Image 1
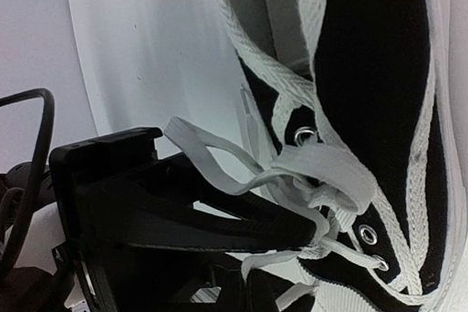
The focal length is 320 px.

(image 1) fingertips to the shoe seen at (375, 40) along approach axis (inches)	0.4
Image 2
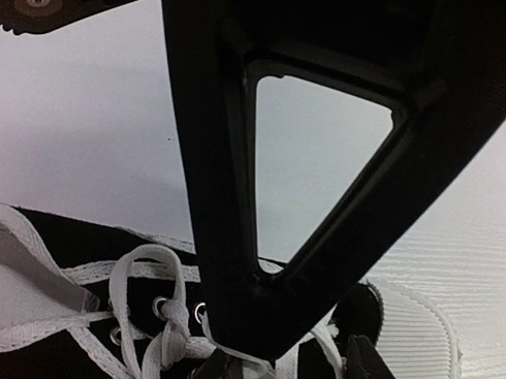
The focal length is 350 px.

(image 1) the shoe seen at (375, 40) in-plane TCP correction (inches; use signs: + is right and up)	[+1.2, +2.9]
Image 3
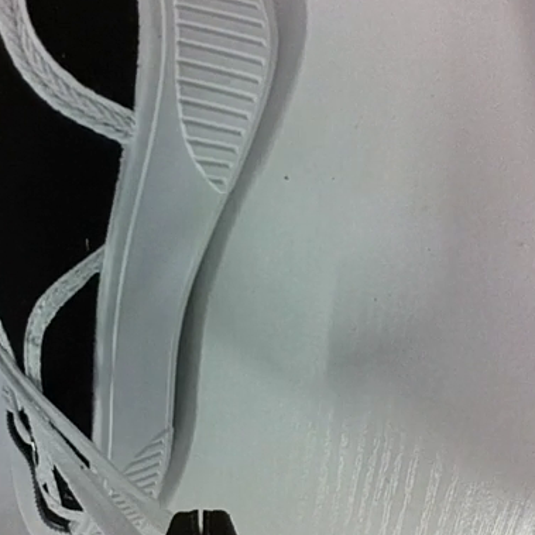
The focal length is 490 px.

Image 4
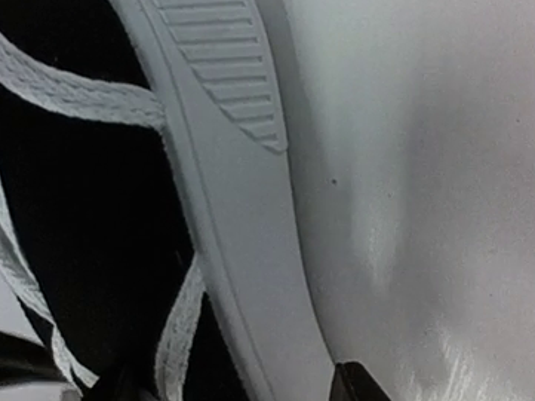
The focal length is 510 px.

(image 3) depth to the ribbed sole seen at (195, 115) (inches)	4.7
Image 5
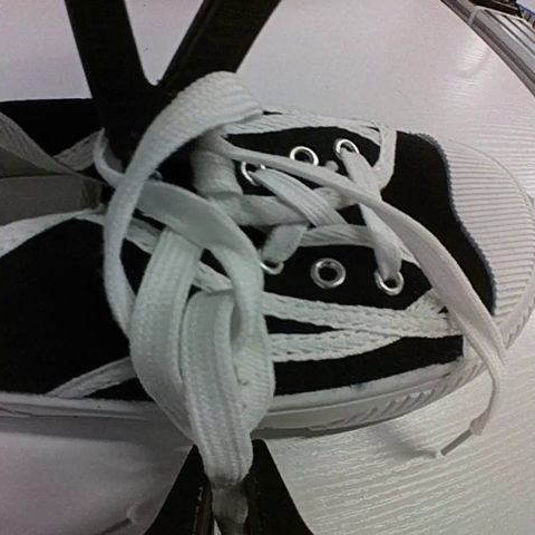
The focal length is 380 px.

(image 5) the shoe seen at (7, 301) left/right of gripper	left
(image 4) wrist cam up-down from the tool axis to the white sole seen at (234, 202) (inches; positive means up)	+1.0
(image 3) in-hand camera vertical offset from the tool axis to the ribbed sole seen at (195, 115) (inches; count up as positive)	+2.9
